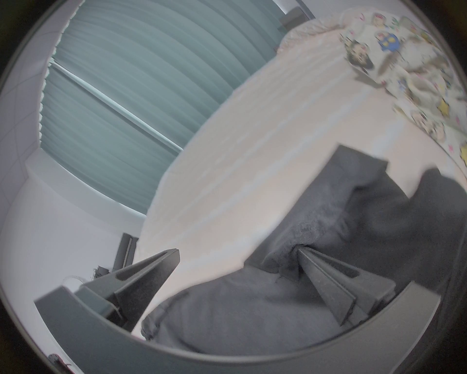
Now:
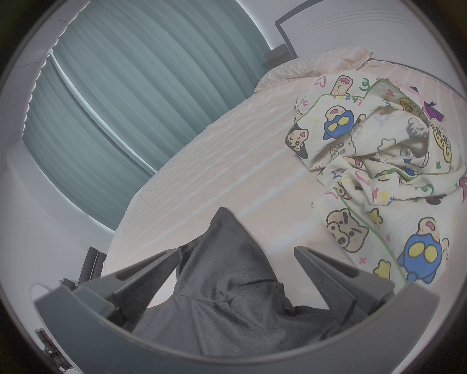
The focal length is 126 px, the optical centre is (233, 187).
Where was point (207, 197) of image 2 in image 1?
[261, 134]
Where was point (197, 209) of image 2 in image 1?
[251, 148]
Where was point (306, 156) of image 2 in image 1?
[372, 67]
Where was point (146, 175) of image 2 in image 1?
[172, 154]
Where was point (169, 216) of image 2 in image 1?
[212, 169]
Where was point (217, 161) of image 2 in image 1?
[260, 106]
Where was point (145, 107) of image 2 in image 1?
[163, 85]
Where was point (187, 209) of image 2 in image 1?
[236, 153]
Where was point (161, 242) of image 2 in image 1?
[205, 196]
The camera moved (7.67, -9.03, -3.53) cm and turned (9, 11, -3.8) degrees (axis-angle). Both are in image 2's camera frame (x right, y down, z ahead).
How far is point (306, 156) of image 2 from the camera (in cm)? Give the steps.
Match in image 1: (372, 67)
Lens distortion: too large to triangulate
Depth ≈ 15.5 cm
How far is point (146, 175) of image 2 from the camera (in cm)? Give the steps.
Match in image 1: (172, 154)
Lens distortion: too large to triangulate
Depth ≈ 132.0 cm
